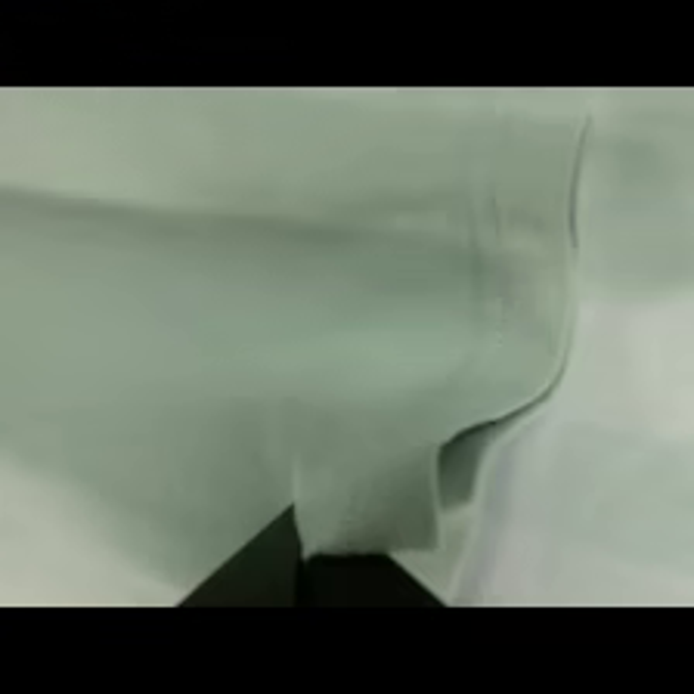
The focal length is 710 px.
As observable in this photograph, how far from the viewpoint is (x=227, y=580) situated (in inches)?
5.51

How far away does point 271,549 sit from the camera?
157 millimetres

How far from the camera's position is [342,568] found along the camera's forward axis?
148 millimetres

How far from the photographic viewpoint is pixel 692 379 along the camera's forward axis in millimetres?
174

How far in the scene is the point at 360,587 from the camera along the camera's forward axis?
138 mm

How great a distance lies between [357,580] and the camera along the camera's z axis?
0.141 meters

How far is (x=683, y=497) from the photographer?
19.0 cm
